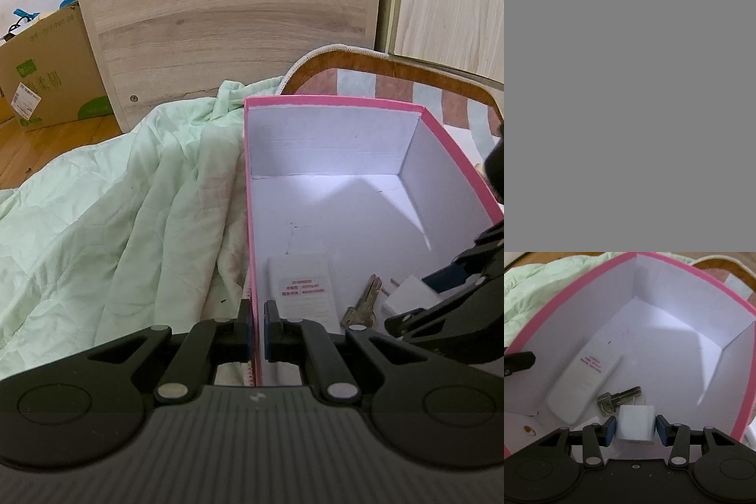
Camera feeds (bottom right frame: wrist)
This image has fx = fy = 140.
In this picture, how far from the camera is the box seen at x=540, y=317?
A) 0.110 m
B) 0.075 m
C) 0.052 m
A
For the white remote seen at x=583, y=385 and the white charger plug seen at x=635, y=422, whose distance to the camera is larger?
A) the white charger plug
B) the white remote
B
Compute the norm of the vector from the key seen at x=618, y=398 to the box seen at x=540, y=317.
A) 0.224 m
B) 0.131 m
B
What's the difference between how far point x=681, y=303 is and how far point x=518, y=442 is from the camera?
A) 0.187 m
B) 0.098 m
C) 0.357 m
B
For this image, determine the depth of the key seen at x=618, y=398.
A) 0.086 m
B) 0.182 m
B
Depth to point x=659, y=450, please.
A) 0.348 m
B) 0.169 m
B
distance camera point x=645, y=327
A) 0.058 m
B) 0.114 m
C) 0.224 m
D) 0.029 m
C
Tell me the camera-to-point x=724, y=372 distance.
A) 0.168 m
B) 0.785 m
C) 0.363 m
A
